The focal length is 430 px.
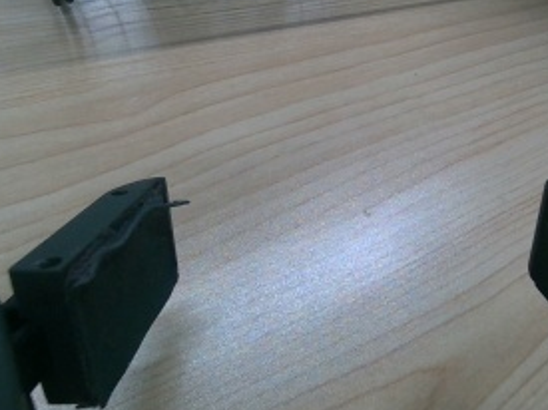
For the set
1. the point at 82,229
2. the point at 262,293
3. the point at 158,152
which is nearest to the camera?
the point at 82,229

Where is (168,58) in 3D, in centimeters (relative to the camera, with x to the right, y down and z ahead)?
(-4.1, -5.8, 17.8)

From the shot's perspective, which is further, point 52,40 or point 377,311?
point 52,40

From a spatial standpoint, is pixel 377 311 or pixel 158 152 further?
pixel 158 152

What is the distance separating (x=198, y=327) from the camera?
119mm

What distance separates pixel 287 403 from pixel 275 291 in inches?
1.21

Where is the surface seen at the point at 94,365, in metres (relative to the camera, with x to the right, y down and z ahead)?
(-0.028, 0.025, 0.071)

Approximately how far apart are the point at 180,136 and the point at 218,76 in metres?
0.04

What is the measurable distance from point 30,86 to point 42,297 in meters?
0.12

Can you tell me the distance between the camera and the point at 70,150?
5.80 inches

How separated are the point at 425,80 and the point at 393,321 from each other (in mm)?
119

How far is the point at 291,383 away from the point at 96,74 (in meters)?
0.13

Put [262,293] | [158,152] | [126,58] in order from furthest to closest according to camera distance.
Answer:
[126,58], [158,152], [262,293]

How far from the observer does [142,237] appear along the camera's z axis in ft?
0.28

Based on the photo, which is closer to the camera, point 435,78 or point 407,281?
point 407,281

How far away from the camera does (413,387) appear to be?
4.52 inches

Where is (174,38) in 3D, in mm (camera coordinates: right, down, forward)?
(-41, -69, 185)

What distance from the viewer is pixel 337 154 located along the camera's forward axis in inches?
6.31

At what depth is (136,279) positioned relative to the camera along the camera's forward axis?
8.2 centimetres

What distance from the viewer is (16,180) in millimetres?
139

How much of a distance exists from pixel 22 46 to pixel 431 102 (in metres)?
0.16

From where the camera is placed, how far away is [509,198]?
15.8 centimetres

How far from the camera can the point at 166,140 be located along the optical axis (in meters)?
0.15
